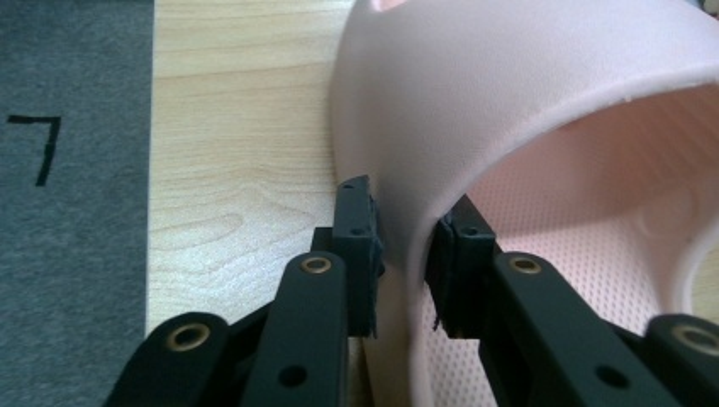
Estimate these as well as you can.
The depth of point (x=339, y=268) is 69mm.
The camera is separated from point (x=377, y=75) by 102mm.
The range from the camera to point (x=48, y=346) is 653mm.
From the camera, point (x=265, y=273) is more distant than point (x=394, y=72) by 26mm.
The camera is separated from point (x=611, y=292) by 125mm.
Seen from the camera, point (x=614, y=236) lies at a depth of 130mm.
